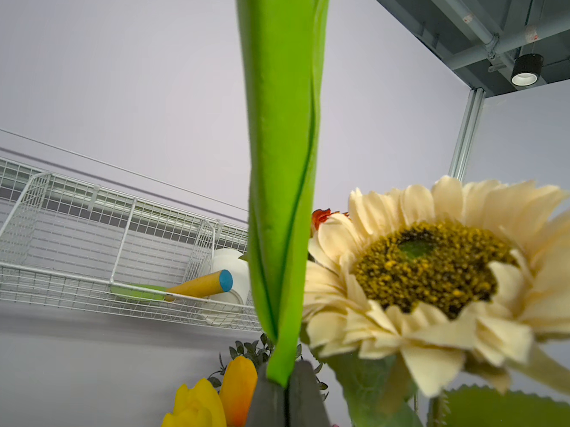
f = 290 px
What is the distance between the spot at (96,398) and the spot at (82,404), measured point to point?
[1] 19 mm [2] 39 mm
1
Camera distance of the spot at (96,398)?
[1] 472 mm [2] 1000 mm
1
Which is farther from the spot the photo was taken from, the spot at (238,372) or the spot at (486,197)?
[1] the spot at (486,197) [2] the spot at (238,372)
2
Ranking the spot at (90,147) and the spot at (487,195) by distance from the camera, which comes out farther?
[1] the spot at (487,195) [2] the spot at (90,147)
2
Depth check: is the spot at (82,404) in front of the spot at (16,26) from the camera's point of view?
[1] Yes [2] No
2
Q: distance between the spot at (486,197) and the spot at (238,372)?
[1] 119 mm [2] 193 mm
2
